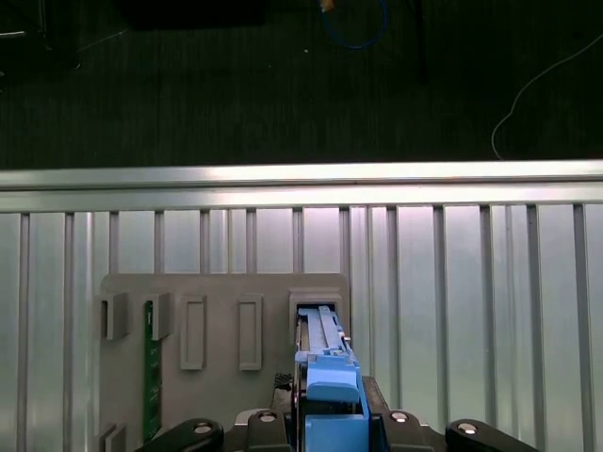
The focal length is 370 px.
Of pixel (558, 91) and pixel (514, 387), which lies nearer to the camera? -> pixel (514, 387)
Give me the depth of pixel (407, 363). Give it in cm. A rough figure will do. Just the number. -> 31
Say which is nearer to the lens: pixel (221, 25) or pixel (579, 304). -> pixel (579, 304)
